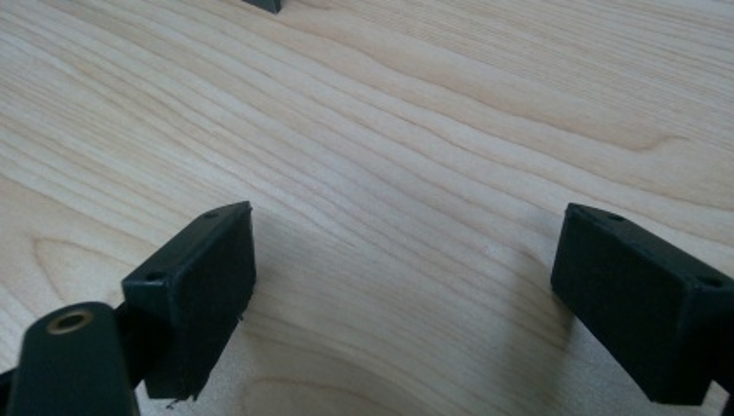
What's the depth to the point at (521, 271) (centimeters)?
10.4 centimetres.

Which would the camera see as farther away: the point at (19, 130) or the point at (281, 396)?
The point at (19, 130) is further.

quick q: the point at (293, 94) under 30 centimetres from the cam? Reply YES or NO.
YES

Which of the point at (473, 45) and the point at (341, 148) is at the greater distance from the camera?
The point at (473, 45) is farther.

How far does the point at (677, 56) lie from the point of view of this shot (centimeters)?
Maybe 14.2 centimetres.

Estimate, in the real 3D scene, the distance from the point at (281, 396) to the point at (341, 148). Report lengths in centimeters.
Close to 7.4 centimetres.

Now find how far the point at (473, 45) is from the point at (521, 271). Report lengths in centimeters.
Roughly 9.0 centimetres in a straight line.

Could you work out the distance between the point at (677, 56) and the point at (293, 94) (centimeters)?
Roughly 14.5 centimetres in a straight line.

